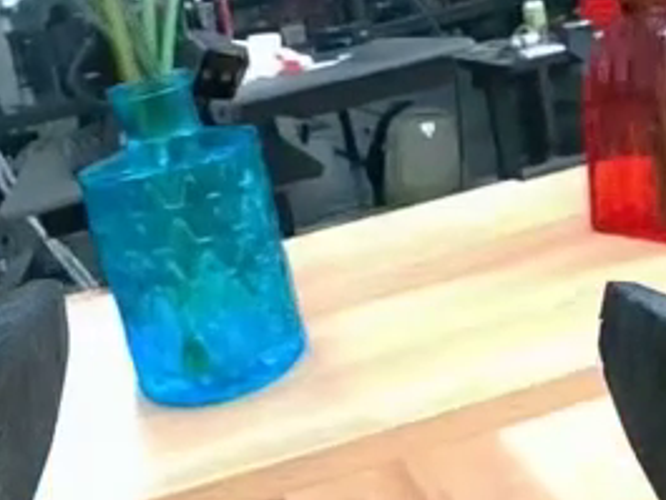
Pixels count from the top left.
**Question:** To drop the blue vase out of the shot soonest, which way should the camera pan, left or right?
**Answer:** right

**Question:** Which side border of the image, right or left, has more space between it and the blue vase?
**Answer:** right

